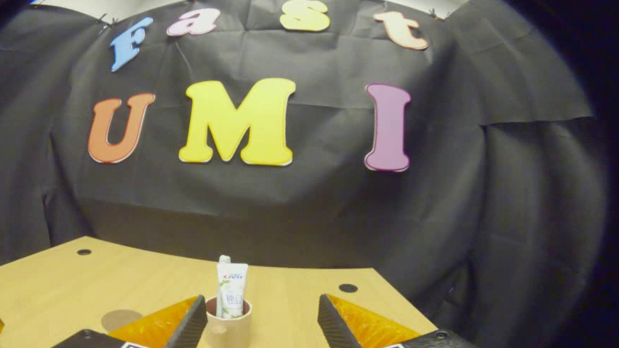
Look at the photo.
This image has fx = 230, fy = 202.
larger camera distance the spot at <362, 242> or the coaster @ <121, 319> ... the spot at <362, 242>
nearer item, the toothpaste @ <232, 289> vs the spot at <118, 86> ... the toothpaste @ <232, 289>
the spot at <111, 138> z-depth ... 0.588 m
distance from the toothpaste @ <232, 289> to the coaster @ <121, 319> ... 0.253 m
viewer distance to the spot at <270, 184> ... 0.642 m
